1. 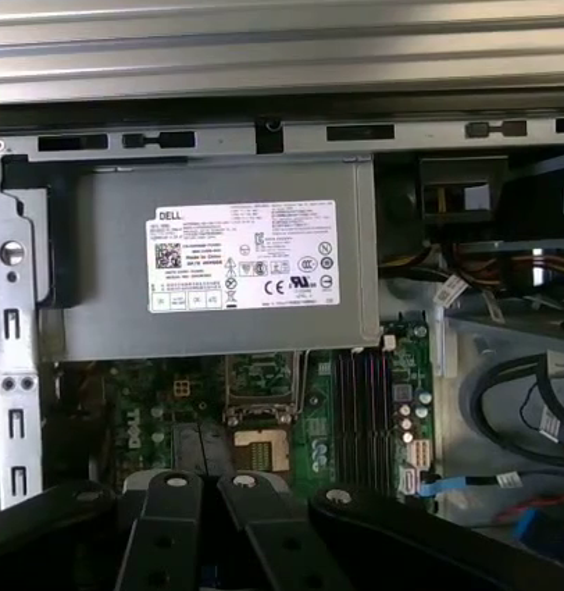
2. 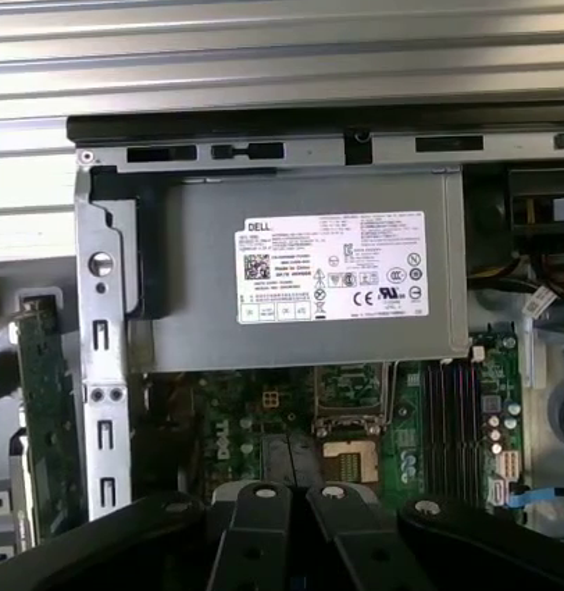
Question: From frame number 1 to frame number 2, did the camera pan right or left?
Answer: left

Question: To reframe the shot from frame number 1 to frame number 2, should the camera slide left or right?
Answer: left

